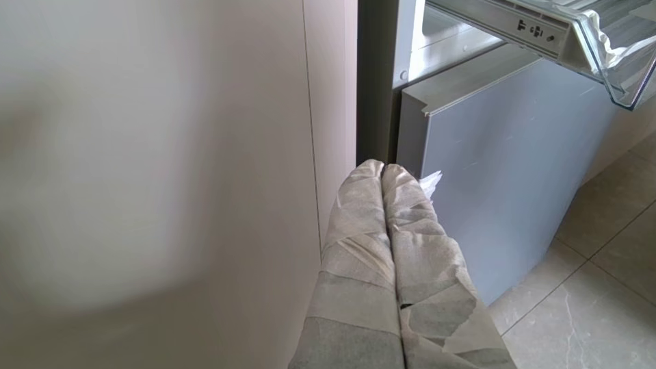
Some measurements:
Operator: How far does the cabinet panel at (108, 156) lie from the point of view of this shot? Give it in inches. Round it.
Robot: 15
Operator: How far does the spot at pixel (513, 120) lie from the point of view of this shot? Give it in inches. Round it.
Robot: 25
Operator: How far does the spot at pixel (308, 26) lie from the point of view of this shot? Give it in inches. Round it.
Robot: 17
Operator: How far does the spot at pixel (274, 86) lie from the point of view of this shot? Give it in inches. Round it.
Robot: 18
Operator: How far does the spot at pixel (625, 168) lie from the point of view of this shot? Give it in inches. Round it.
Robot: 62
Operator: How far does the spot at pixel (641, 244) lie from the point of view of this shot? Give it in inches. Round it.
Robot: 53
